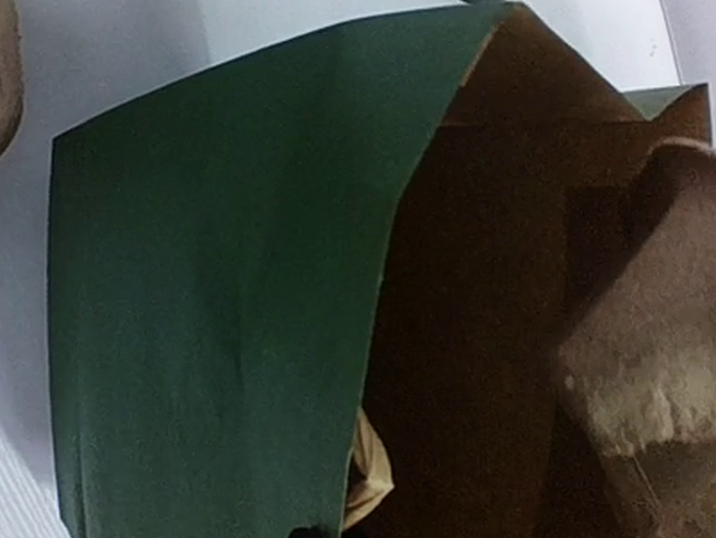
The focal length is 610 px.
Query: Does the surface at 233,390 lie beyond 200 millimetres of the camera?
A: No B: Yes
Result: A
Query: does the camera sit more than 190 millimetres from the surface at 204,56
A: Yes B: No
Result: A
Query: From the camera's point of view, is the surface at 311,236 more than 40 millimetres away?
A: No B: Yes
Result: B
